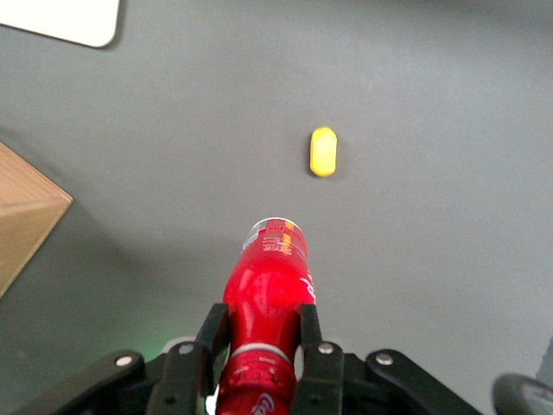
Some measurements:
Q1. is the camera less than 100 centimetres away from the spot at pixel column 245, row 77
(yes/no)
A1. Yes.

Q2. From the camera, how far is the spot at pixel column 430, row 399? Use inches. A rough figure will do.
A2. 3 inches.

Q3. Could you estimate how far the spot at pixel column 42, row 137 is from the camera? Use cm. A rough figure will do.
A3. 61 centimetres.

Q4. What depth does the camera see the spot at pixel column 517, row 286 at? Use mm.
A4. 649 millimetres.

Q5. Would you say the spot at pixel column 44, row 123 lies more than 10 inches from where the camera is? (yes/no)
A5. Yes.

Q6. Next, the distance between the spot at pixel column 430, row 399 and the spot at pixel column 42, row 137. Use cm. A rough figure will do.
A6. 73 centimetres.

